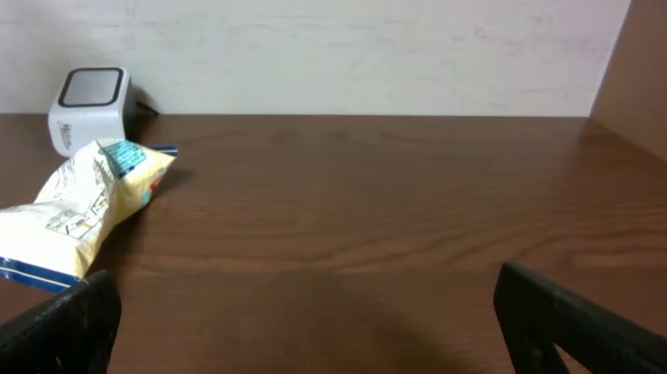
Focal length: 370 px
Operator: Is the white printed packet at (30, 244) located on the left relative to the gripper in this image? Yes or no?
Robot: yes
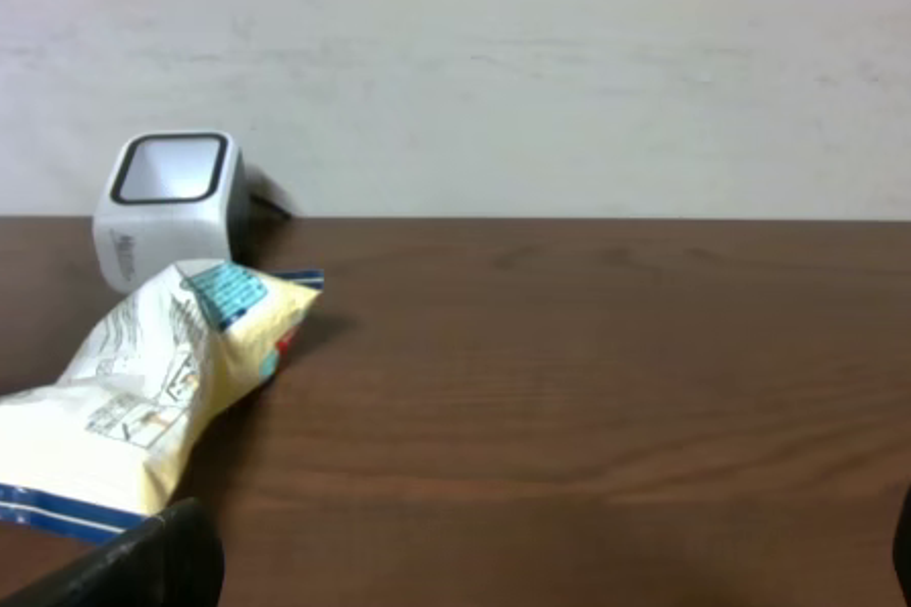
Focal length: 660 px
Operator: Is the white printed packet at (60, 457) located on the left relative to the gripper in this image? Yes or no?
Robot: yes
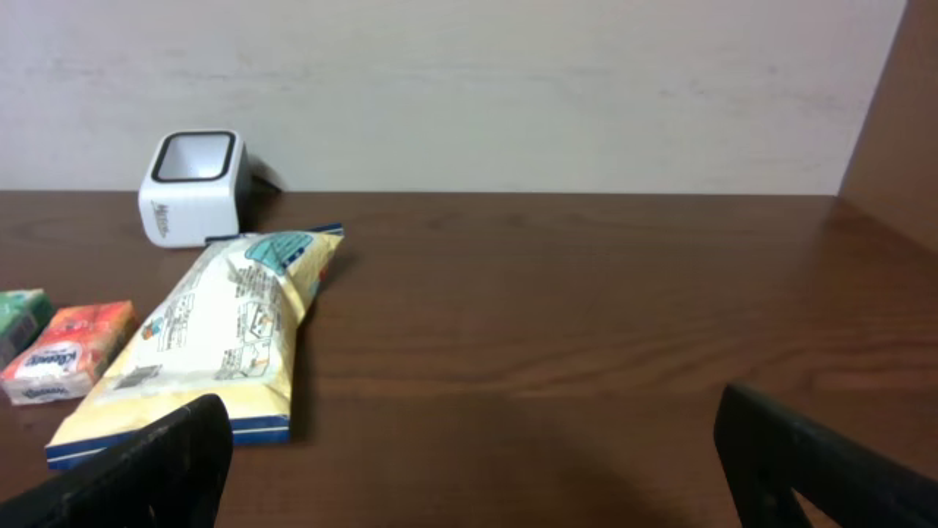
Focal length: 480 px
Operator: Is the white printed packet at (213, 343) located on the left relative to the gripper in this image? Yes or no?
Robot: yes
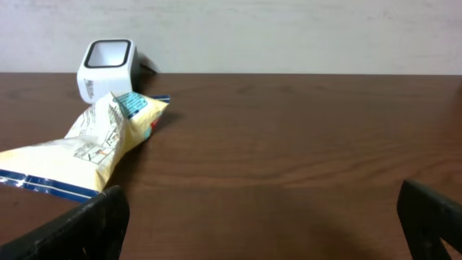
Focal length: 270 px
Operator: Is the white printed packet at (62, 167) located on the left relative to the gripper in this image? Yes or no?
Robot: yes
